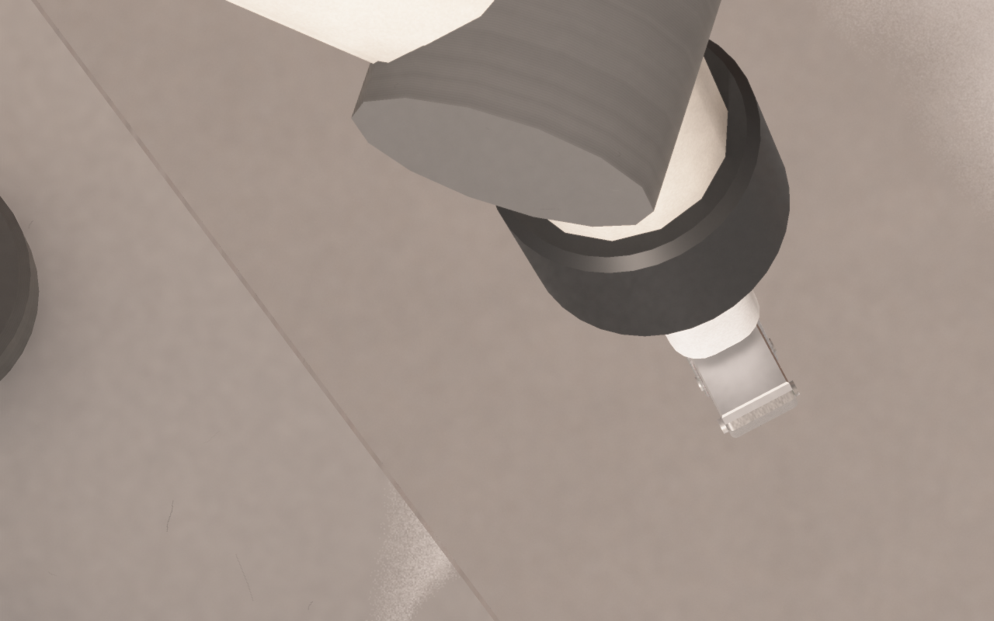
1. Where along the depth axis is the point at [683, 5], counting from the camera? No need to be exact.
Around 0.8 m
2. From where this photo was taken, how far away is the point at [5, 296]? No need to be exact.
Around 1.3 m
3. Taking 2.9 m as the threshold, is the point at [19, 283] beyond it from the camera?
No
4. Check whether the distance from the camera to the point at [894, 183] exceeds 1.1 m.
Yes
